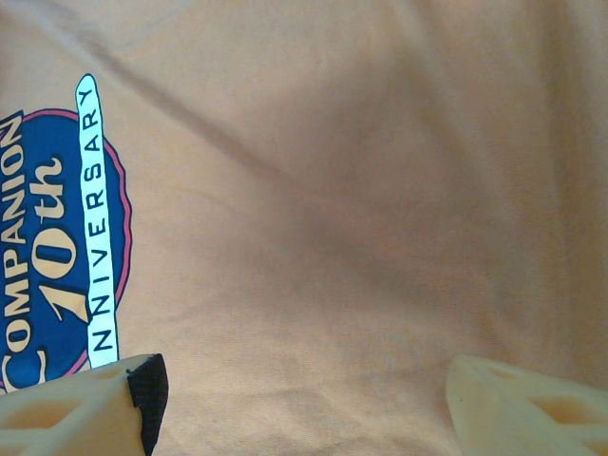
Please tell me whether the spot at column 414, row 329 or the spot at column 65, row 315 is farther from the camera.
spot at column 65, row 315
Tell me how far into the scene the spot at column 231, row 373 sits, measured from the camera. [cm] A rough figure will do. Leave out the unit.
15
Which object has the greater depth, the spot at column 199, row 366 or the spot at column 341, row 319?
spot at column 199, row 366
what depth is the spot at column 447, row 59 at
[cm] A rough figure will do. Leave out the unit.
13
What is the Euclidean distance between the spot at column 447, row 59 and the spot at column 160, row 132 in cm? A rough figure will do. Leave out the unit.
13
The spot at column 160, row 132 — depth in cm? A rough figure will do. Leave out the unit.
18
How far apart, point to point, are the spot at column 414, row 329 and the spot at column 231, row 373 in cm? A rough figure will do. Leave out the unit.
8
